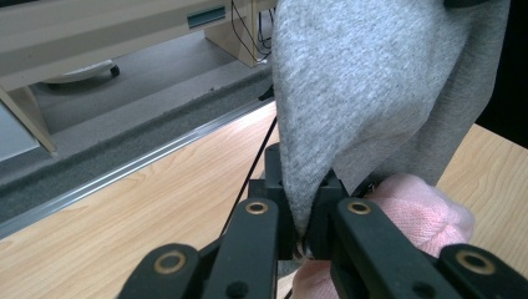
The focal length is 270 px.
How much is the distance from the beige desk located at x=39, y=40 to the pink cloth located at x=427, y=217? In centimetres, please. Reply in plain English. Roughly 130 cm.
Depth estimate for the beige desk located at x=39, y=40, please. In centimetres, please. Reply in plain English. Roughly 97 cm.
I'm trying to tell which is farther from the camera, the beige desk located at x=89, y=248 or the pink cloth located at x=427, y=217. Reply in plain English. The beige desk is the more distant one.
